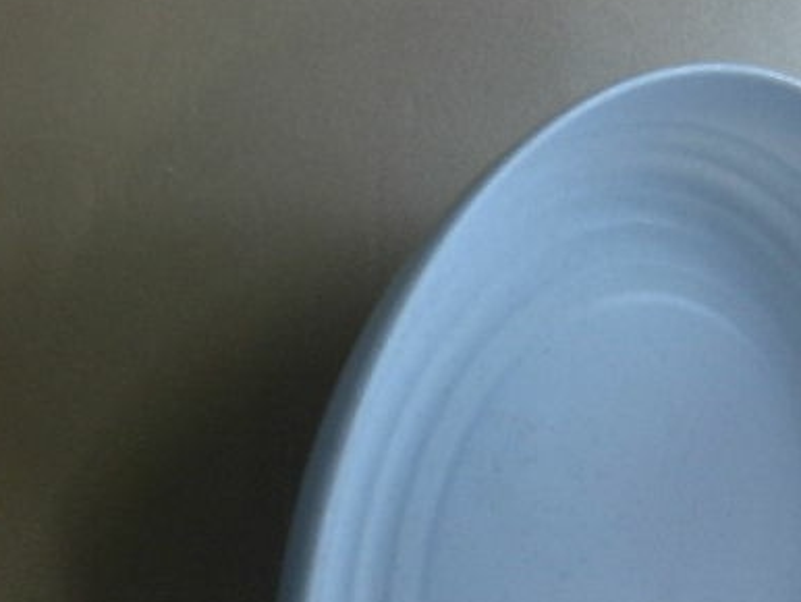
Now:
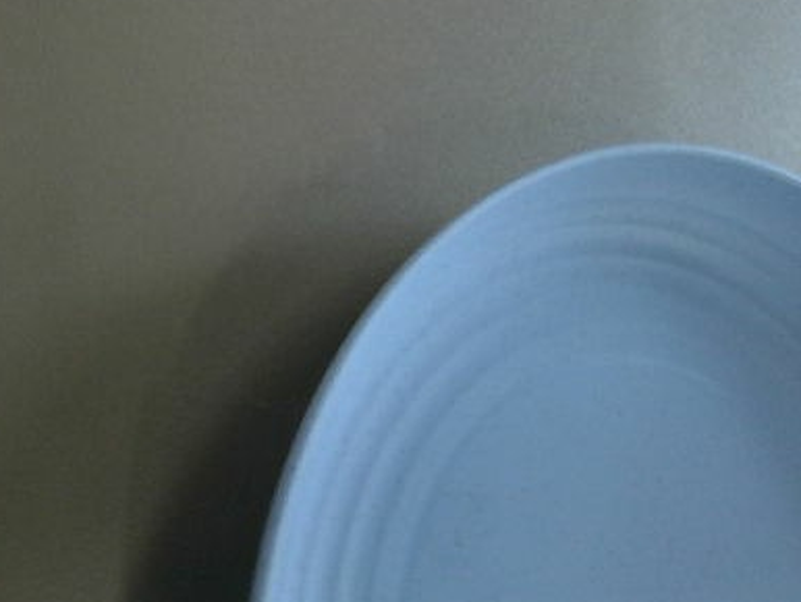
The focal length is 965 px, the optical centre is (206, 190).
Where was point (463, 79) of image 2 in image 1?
out of view
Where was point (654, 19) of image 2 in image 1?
out of view
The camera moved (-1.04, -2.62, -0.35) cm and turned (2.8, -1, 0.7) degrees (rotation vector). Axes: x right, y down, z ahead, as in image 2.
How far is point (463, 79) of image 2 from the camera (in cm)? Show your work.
Match in image 1: out of view, so can't triangulate
Estimated depth ≈ 24.0 cm
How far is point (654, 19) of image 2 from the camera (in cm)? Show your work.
Match in image 1: out of view, so can't triangulate
Estimated depth ≈ 26.8 cm
